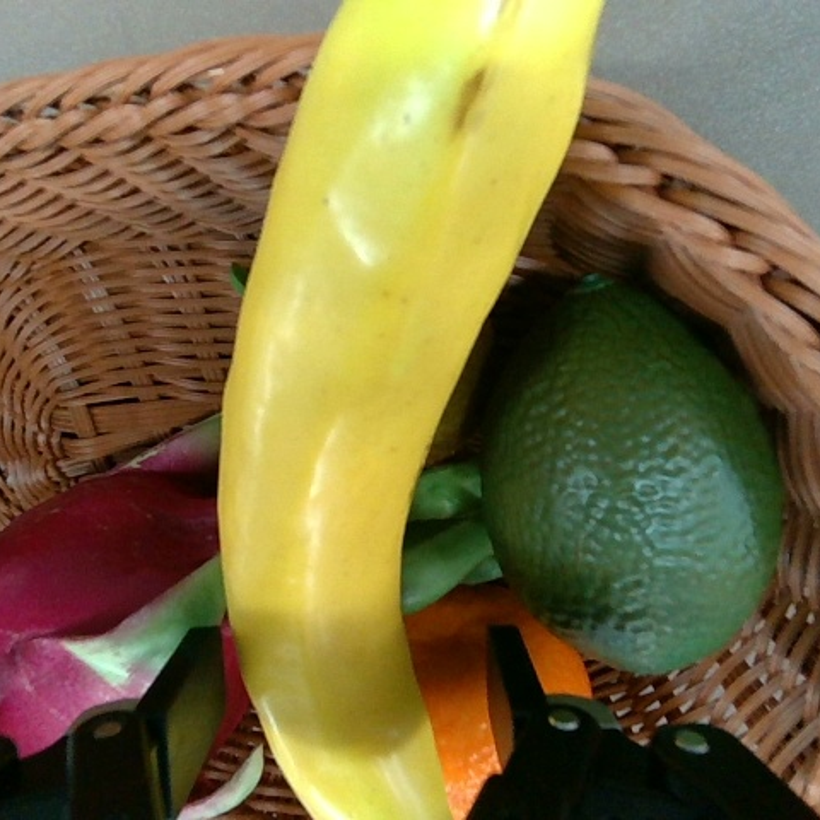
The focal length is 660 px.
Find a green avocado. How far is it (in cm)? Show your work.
Pixel: (632, 479)
Edge pixels: (506, 364), (754, 612)
Span in the image = √((754 - 506)² + (612 - 364)²) = 351 px
True span ≈ 7.0 cm
Depth = focal length × true span / span in the image = 660 × 7.0 / 351 = 13.2 cm
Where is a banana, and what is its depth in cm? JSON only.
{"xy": [376, 395], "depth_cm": 10.4}
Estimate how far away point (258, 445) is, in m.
0.111
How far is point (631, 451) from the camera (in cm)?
12.5
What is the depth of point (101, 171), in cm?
16.5
